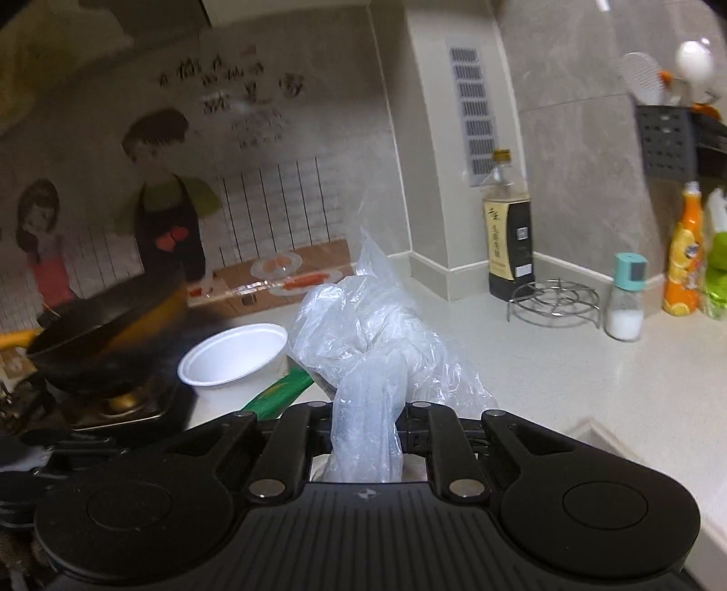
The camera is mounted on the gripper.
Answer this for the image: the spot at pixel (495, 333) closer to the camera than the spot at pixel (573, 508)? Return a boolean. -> False
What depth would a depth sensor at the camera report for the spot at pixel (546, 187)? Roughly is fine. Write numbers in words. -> Fifty-four centimetres.
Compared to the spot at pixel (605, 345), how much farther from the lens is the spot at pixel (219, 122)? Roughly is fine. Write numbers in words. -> Twenty-two centimetres.
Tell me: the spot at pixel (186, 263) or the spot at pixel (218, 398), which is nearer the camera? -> The spot at pixel (218, 398).
